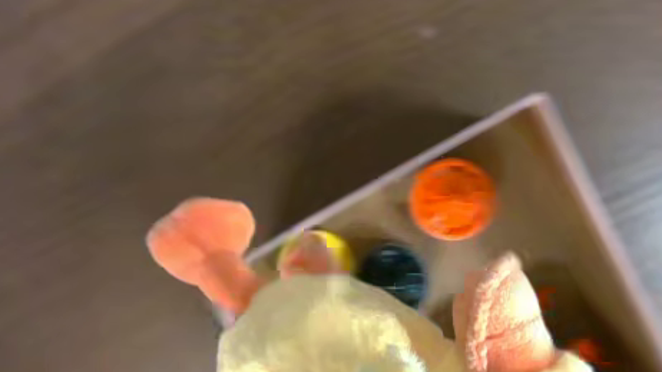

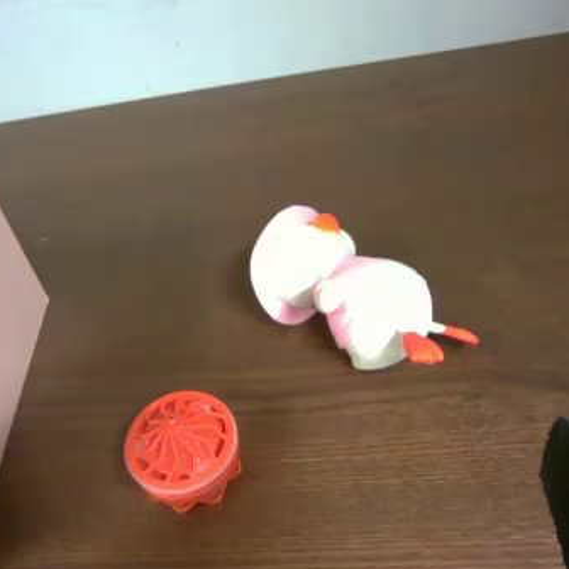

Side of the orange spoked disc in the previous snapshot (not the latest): right.
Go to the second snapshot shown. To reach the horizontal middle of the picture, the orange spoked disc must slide right.
